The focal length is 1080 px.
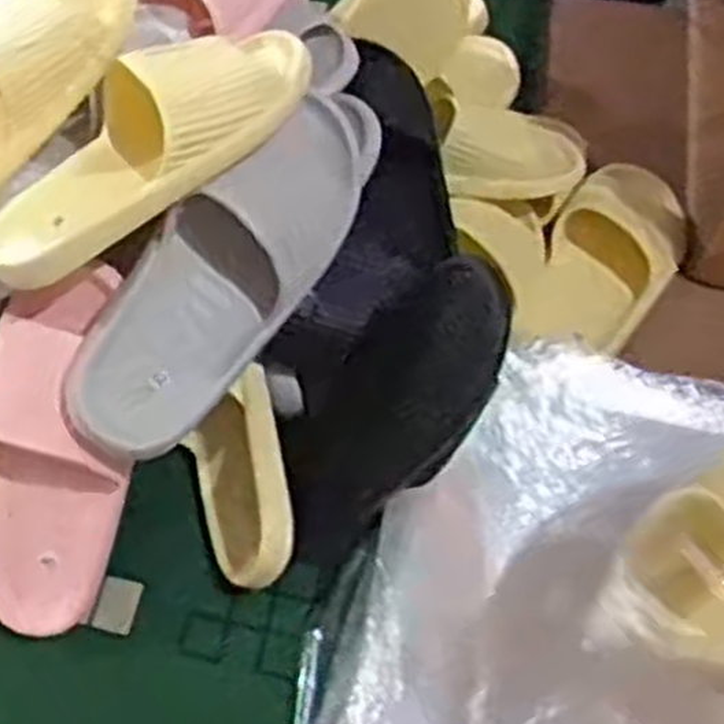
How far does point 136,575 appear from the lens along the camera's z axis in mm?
777

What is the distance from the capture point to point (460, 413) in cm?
71.5

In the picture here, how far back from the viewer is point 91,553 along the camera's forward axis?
73.2 cm

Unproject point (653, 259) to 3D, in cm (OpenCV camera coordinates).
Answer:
(24.1, -8.6, 92.5)

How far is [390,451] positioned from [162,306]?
0.187m

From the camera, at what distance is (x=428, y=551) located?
2.472 feet

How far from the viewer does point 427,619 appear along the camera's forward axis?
738 mm

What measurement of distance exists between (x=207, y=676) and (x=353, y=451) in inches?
7.25

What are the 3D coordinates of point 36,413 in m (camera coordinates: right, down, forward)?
(-0.204, 0.032, 0.666)

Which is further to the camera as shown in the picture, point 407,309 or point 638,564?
point 407,309

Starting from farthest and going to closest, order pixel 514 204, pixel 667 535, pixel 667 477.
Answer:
pixel 514 204 > pixel 667 477 > pixel 667 535

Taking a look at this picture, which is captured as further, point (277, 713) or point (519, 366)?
point (519, 366)

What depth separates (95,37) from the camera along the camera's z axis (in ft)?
2.102

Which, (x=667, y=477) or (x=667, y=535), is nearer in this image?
(x=667, y=535)

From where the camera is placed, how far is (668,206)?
0.943m

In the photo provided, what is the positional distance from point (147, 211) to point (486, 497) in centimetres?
32.2

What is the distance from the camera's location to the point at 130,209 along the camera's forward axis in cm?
62.6

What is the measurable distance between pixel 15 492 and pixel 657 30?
2.558 feet

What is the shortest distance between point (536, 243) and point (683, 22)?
361mm

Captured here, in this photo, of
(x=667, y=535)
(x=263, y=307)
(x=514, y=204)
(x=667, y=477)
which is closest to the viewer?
(x=667, y=535)

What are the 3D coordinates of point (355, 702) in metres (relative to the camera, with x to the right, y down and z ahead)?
(-0.005, 0.214, 0.701)

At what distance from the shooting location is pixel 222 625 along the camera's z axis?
766 mm

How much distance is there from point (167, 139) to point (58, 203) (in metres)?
0.082
